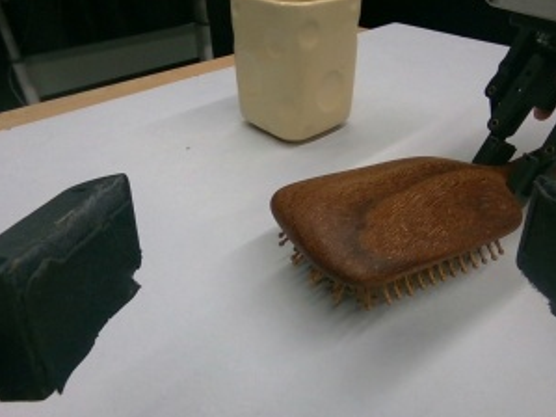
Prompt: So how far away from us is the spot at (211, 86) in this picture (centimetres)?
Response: I'd estimate 45.6 centimetres.

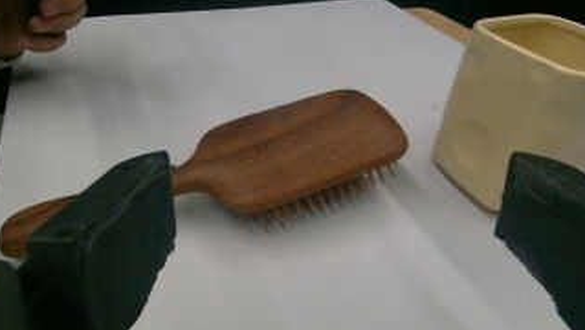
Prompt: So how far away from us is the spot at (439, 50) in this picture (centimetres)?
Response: I'd estimate 47.9 centimetres.

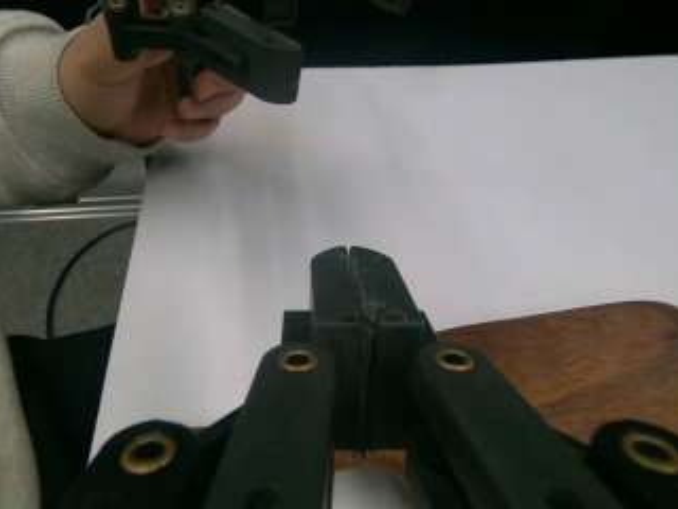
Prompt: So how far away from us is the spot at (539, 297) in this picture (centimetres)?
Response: I'd estimate 25.6 centimetres.

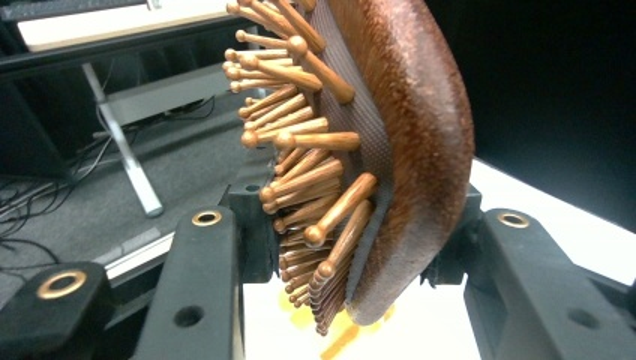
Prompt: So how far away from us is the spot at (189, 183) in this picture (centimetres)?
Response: I'd estimate 150.4 centimetres.

